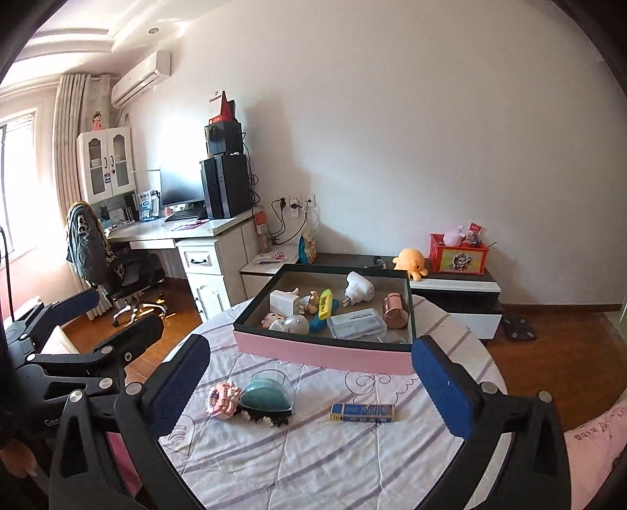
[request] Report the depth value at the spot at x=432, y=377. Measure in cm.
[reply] 8.4 cm
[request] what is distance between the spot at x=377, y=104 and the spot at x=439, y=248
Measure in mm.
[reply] 900 mm
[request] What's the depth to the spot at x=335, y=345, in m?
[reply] 0.320 m
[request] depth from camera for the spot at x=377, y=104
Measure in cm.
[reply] 112.5 cm
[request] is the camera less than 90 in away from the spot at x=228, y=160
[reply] yes
